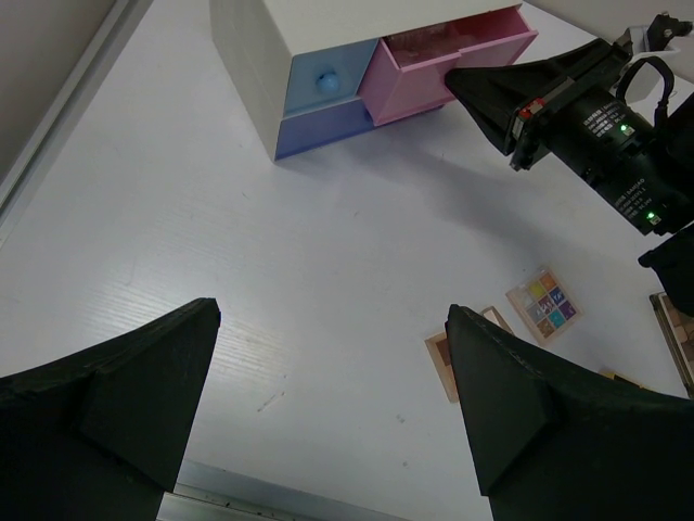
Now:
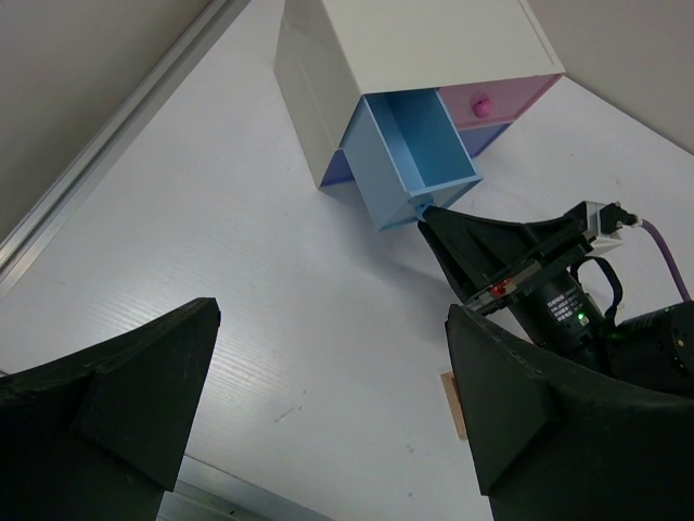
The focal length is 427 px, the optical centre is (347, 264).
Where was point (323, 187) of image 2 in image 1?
[278, 160]
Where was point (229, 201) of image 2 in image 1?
[181, 189]
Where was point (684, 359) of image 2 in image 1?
moved
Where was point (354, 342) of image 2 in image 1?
[331, 319]
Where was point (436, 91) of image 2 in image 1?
[380, 40]
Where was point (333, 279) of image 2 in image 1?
[302, 257]
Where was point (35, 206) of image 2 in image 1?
out of view
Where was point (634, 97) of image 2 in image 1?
[609, 15]
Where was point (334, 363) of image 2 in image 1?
[312, 343]
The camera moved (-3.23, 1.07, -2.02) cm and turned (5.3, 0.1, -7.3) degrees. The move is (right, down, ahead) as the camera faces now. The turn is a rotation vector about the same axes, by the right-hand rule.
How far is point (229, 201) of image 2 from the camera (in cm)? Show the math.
In image 1: (181, 189)
Lens distortion: small
With the camera's turn undone = (181, 189) rotated by (-5.3, -0.1, 7.3) degrees = (191, 209)
Disparity in x = 191 - 229 = -38 px
Pixels from centre = 191 - 347 = -156 px
Depth = (focal length * move right - pixels from centre * move ahead) / disparity = (427 * (-3.23) - (-156) * (-2.02)) / (-38) = (-1379.21 - 315.12) / (-38) = -1694.33 / (-38) = 44.6 cm
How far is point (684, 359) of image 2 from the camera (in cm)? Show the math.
In image 1: it moved, so can't triangulate
Estimated depth ~ 25.1 cm
